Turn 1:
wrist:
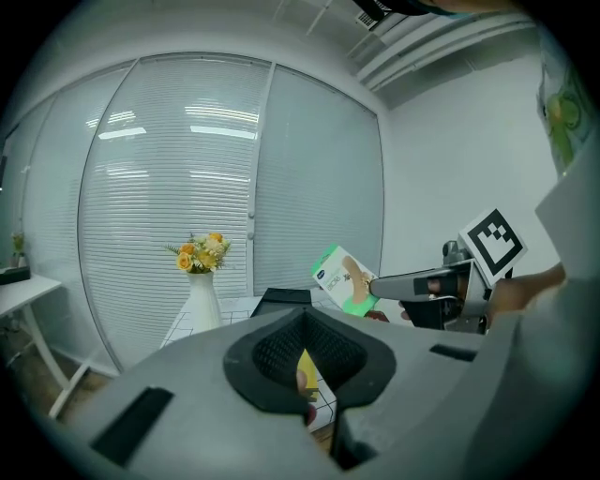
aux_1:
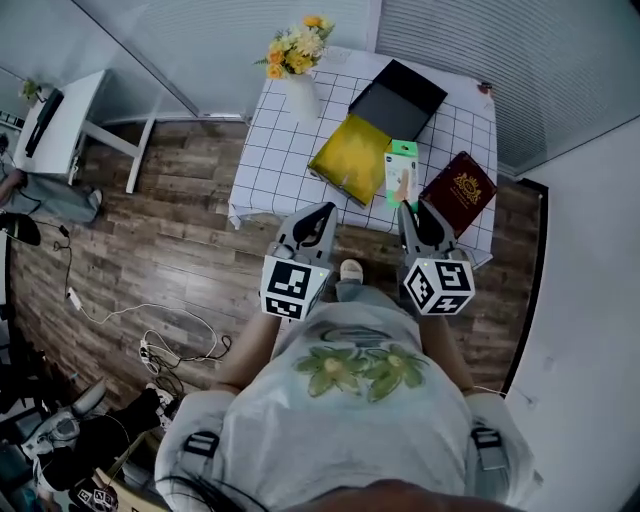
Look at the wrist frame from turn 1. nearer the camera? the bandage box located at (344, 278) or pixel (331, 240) The bandage box located at (344, 278).
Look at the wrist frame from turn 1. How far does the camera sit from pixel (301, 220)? Approximately 32.4 inches.
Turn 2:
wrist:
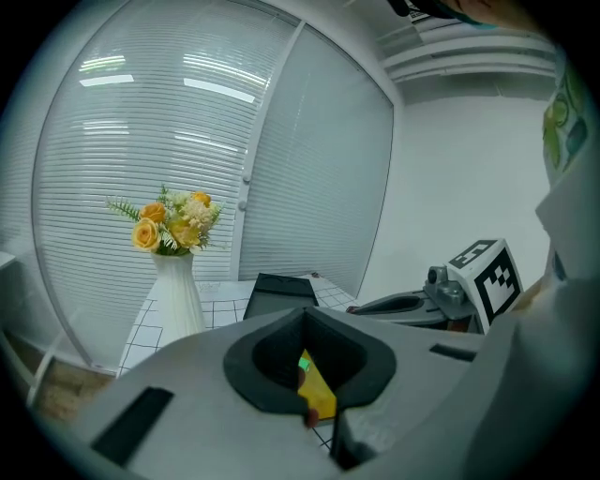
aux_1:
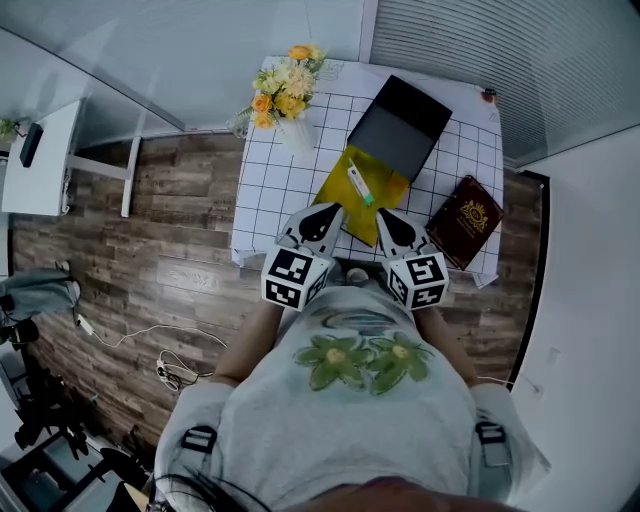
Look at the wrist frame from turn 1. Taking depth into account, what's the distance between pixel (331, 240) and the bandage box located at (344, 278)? Approximately 28.7 inches.
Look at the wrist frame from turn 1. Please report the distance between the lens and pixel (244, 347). Approximately 2.0 inches.
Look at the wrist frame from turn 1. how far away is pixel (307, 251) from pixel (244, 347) Approximately 31.8 inches.
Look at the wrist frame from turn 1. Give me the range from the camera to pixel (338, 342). Approximately 2.5 inches.
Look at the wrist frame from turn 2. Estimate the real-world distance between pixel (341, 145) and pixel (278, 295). Approximately 33.6 inches.
